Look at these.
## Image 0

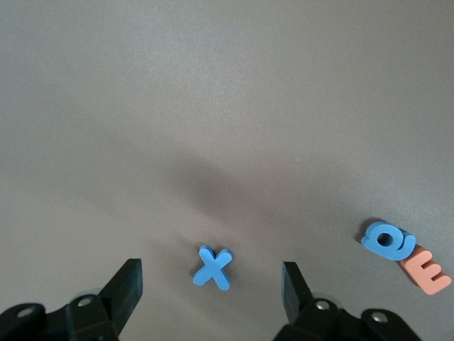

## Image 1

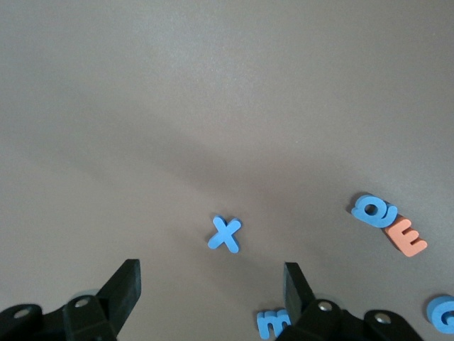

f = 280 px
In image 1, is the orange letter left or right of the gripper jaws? Right.
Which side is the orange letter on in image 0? Right.
